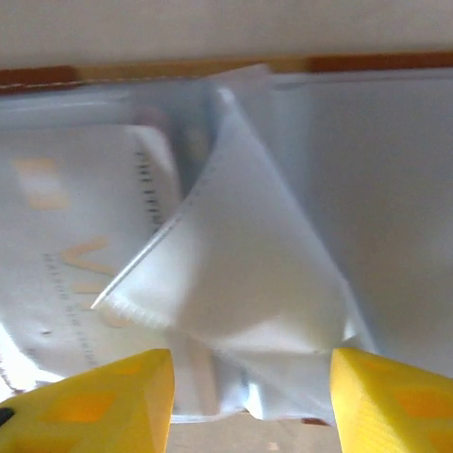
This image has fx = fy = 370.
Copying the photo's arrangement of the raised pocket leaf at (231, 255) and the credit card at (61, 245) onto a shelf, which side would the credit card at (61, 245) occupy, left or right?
left
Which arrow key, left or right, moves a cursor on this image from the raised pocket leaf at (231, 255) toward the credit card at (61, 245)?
left
